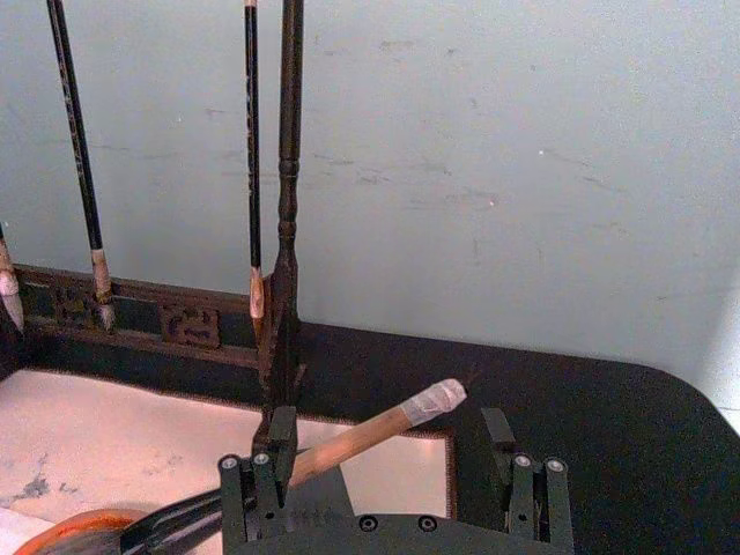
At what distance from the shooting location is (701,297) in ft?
1.46

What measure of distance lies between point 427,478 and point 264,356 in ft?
0.48

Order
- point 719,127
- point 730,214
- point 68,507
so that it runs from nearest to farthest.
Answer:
point 68,507
point 719,127
point 730,214

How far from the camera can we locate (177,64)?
43.0 cm

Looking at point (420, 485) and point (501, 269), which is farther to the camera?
point (501, 269)

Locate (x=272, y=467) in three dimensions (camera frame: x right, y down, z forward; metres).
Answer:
(-0.027, 0.054, 0.130)

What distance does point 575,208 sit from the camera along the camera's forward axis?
1.406 feet

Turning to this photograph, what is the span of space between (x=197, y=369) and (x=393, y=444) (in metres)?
0.19

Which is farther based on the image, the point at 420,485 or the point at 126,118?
the point at 126,118

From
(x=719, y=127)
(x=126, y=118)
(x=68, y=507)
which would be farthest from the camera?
(x=126, y=118)

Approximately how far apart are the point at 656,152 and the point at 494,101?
15.0 centimetres

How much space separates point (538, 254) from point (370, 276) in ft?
0.56

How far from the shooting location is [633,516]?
308 millimetres

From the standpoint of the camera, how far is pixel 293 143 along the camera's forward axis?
0.922 ft

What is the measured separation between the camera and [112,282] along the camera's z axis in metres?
0.34

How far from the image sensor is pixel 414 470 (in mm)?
328

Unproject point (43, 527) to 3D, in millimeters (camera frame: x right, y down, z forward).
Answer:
(-190, 147, 265)

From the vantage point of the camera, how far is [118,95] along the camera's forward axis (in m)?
0.45

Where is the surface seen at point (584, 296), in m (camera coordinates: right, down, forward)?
(0.221, 0.019, 0.462)

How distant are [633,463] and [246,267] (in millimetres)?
405

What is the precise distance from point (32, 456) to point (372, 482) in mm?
242

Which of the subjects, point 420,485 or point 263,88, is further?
point 263,88

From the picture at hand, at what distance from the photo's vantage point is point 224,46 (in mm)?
417
